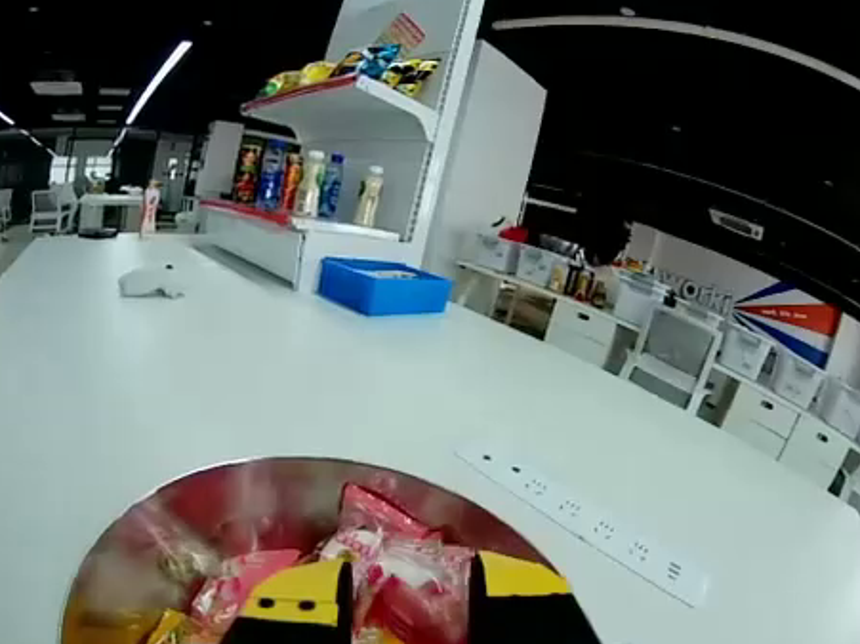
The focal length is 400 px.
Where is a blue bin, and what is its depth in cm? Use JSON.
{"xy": [384, 284], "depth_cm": 81.7}
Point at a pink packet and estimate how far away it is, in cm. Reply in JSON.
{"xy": [418, 564], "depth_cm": 17.1}
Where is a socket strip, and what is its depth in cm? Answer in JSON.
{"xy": [584, 521], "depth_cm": 33.3}
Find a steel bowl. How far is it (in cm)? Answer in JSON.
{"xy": [136, 557], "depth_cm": 12.8}
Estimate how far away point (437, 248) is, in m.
2.76
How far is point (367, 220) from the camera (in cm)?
106.1
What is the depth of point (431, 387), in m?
0.56
